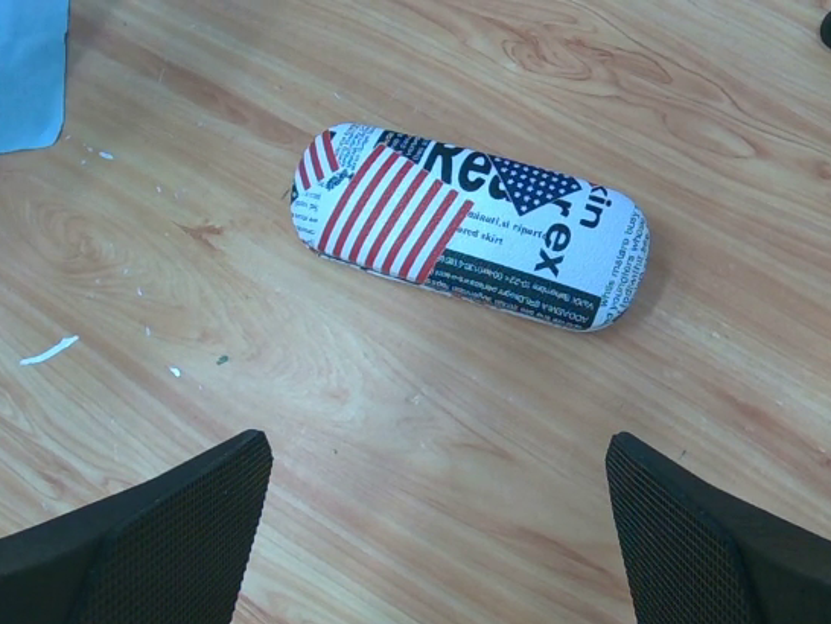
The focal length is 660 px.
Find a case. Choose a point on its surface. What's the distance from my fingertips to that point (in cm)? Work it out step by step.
Where the fingertips would meet: pixel (435, 447), depth: about 14.9 cm
Case: pixel (477, 226), depth: about 27.0 cm
Ahead = object depth - fingertip depth = 27.0 - 14.9 = 12.1 cm
Right of the fingertips: about 1.2 cm
Down from the fingertips: about -7.5 cm
Straight-line distance = sqrt(ahead^2 + right^2 + down^2) = sqrt(12.1^2 + 1.2^2 + (-7.5)^2) = 14.3 cm
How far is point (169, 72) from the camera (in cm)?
34.6
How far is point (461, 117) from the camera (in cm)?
31.8
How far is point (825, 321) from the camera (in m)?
0.281
